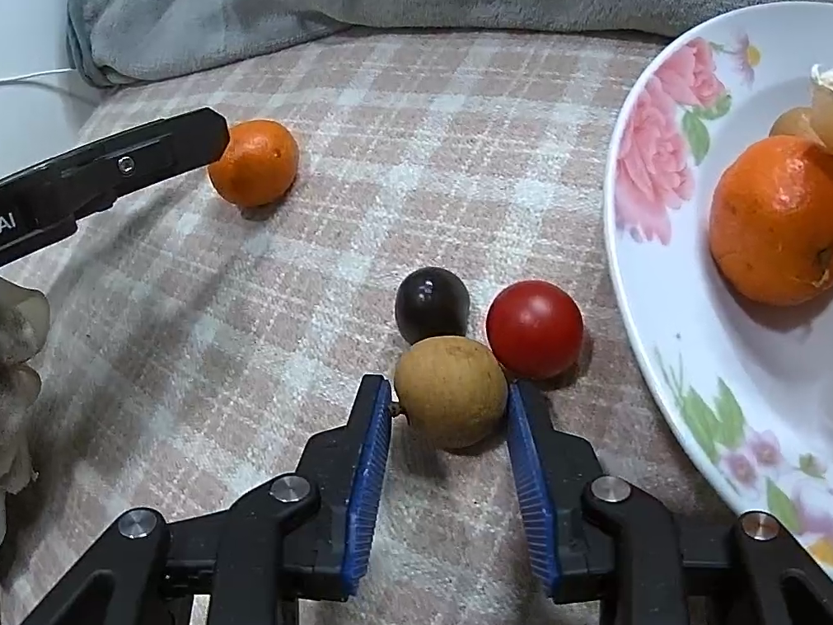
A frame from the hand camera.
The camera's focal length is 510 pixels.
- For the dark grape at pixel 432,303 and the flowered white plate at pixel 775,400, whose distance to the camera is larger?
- The dark grape.
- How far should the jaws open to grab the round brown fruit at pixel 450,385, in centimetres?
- 2.5 cm.
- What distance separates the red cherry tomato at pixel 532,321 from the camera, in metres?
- 0.116 m.
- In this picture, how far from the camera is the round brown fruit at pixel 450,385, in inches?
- 4.4 in.
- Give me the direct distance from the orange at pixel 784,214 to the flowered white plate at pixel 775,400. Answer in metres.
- 0.041 m.
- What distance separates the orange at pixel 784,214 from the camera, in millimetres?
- 89 mm.
